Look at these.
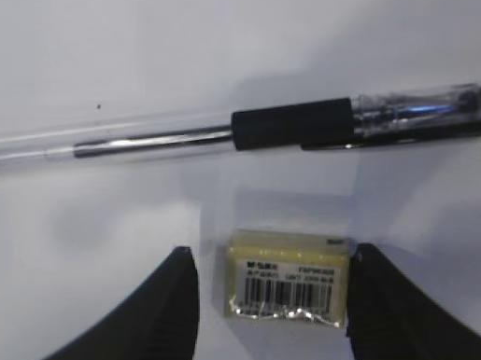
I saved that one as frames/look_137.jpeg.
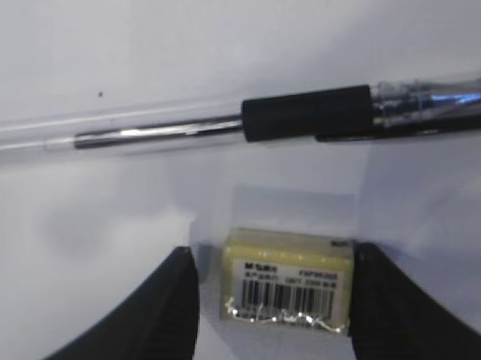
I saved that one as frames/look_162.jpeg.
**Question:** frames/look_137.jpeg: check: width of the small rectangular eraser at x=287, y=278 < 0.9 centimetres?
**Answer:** No

